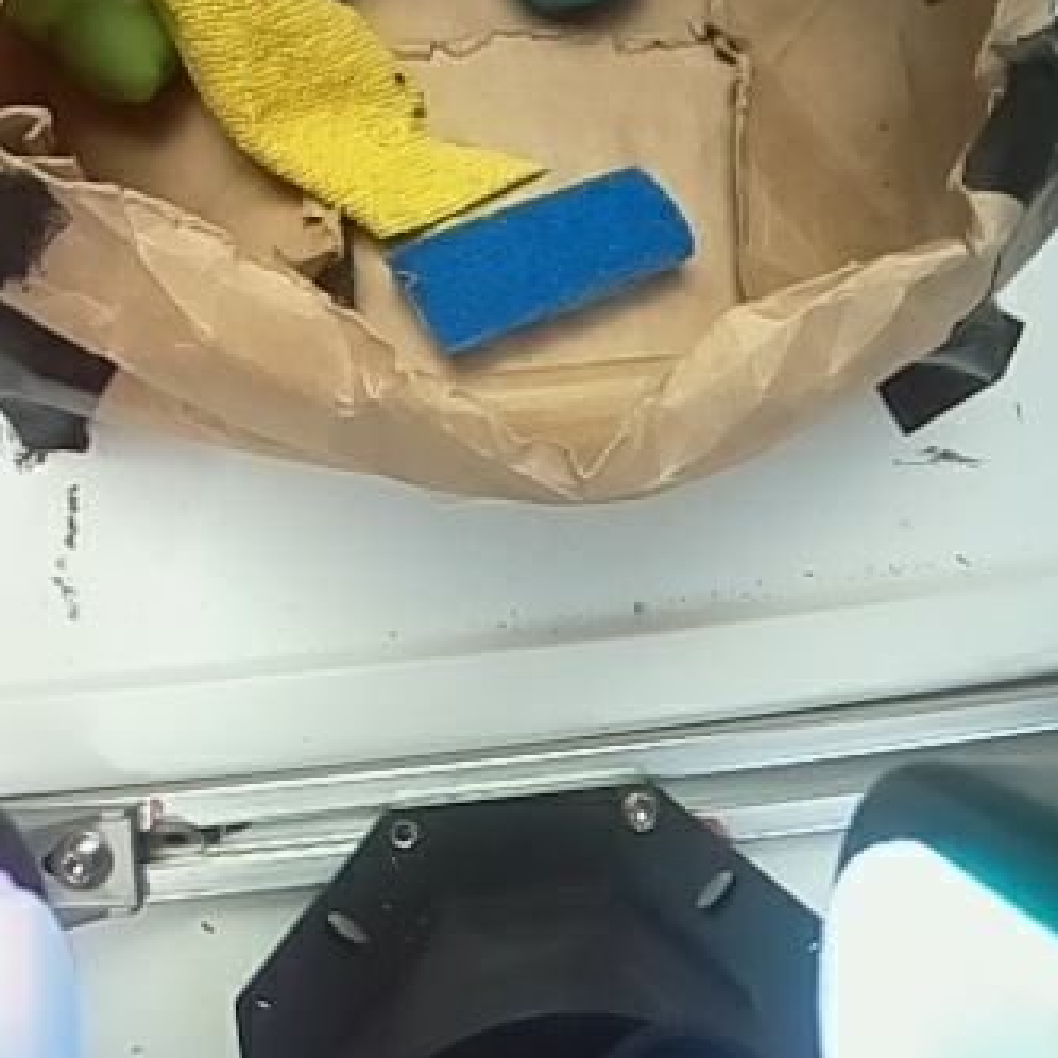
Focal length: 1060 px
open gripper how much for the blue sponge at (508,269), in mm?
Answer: Close to 28 millimeters.
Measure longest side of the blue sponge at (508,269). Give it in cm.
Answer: around 6.9 centimeters
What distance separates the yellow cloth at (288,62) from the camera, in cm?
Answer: Somewhere near 25.6 centimeters.
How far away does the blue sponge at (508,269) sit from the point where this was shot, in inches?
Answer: Around 10.2 inches.
